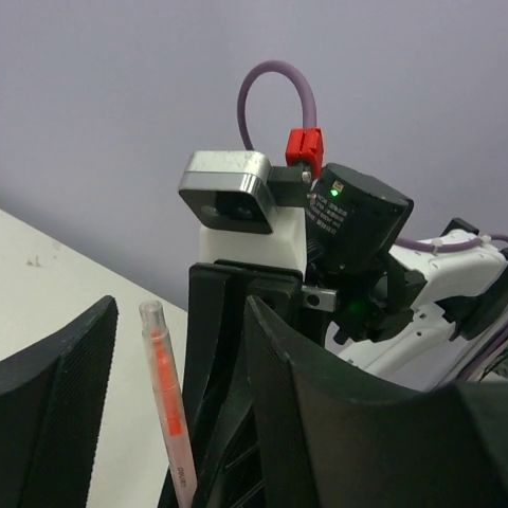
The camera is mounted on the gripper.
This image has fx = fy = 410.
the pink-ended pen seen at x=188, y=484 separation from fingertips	0.08 m
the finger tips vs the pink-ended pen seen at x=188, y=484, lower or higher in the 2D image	higher
